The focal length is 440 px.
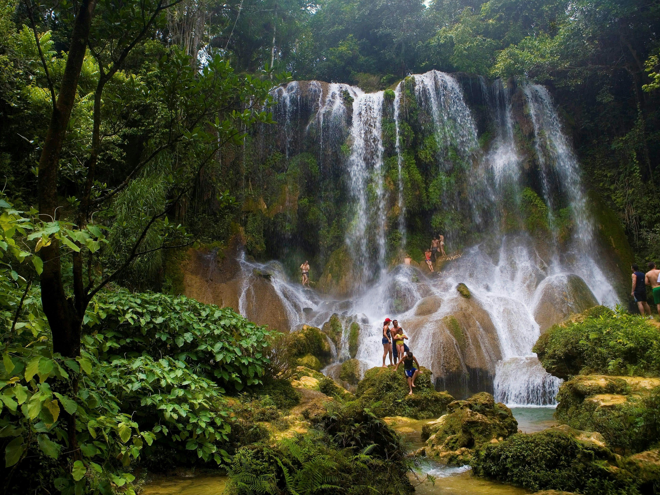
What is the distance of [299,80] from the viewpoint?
21.7m

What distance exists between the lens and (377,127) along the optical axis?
66.0 ft

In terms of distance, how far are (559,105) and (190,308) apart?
2094cm

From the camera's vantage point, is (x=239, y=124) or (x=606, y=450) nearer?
(x=606, y=450)

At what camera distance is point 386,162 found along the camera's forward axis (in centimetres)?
1988

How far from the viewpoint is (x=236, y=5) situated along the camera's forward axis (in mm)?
24936

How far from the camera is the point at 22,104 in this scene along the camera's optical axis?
11.9m

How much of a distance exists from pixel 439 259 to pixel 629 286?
6.68 m

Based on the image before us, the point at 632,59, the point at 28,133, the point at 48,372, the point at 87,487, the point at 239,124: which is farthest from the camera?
the point at 632,59

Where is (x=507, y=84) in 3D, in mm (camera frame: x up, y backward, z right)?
(7704, -20861, 8351)

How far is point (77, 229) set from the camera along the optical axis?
2505 mm

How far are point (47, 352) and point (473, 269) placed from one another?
17.0 metres

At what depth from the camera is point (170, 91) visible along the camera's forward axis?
322 cm

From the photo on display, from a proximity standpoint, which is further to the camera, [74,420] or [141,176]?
[141,176]

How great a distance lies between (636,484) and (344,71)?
26901 mm

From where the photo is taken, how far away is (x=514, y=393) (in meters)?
11.0

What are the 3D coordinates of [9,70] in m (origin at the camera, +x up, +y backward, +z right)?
(4.71, -11.51, -8.51)

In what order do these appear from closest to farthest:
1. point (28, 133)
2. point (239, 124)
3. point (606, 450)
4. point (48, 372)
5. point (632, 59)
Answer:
1. point (48, 372)
2. point (606, 450)
3. point (28, 133)
4. point (239, 124)
5. point (632, 59)

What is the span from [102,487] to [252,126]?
57.9 ft

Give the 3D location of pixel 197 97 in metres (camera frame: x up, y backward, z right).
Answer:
(1.15, -3.35, -1.02)

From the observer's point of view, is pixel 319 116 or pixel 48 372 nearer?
pixel 48 372

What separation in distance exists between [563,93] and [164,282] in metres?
19.8

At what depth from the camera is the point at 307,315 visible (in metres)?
16.2
